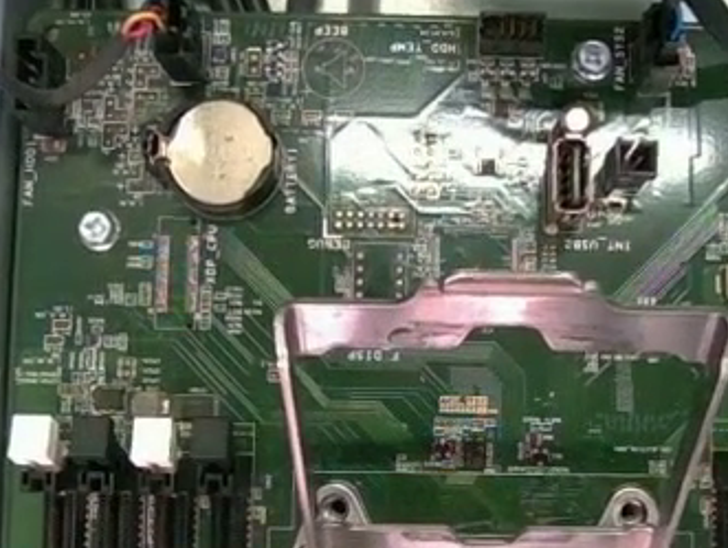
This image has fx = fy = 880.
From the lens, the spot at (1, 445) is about 168 mm away.
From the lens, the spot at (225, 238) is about 173 mm away.
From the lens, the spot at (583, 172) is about 157 mm away.
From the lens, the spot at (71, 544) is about 160 mm away.
